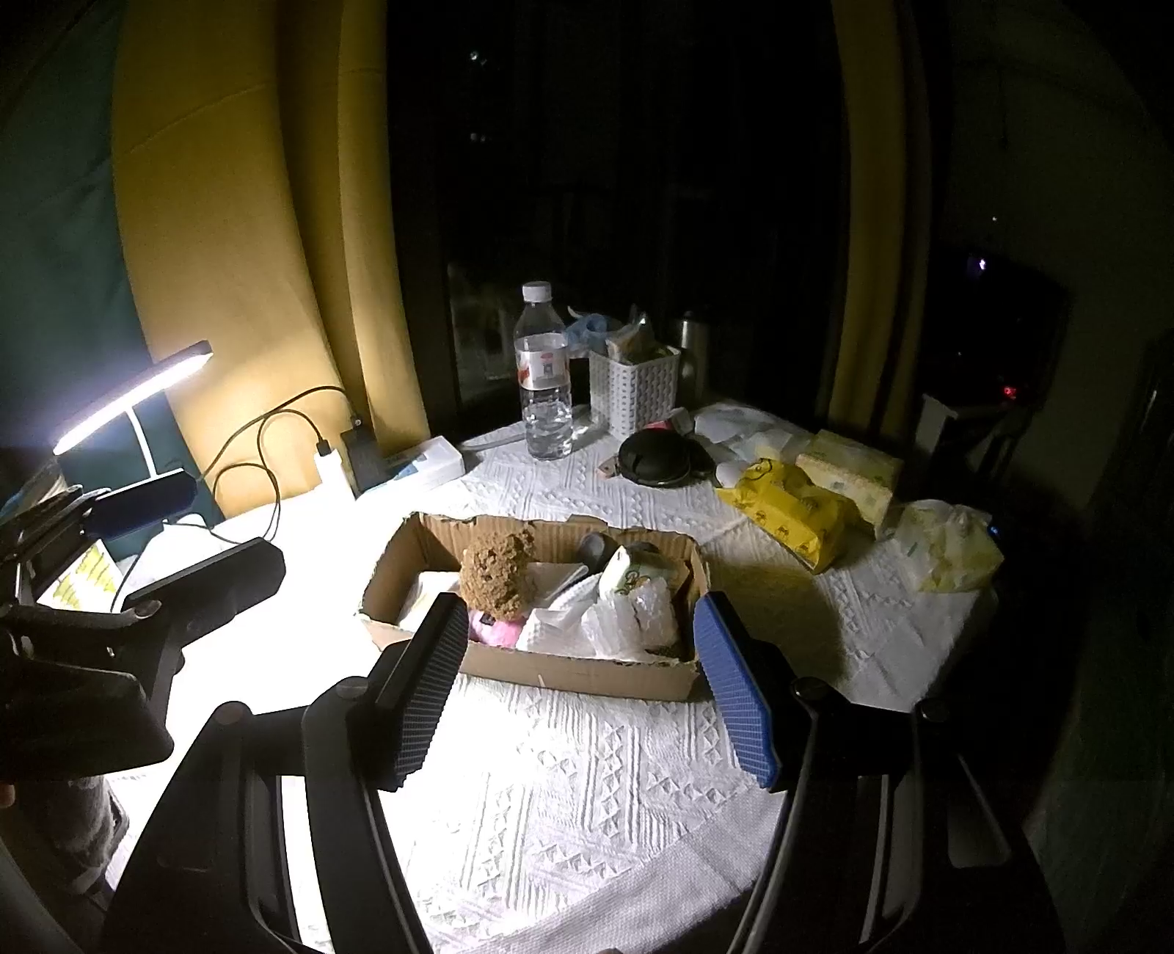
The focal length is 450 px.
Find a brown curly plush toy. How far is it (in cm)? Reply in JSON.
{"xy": [495, 584], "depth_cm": 33.0}
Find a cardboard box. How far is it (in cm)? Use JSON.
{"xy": [430, 541], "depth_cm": 41.2}
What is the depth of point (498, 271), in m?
0.583
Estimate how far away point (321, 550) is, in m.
0.443
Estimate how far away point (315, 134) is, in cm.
27.4
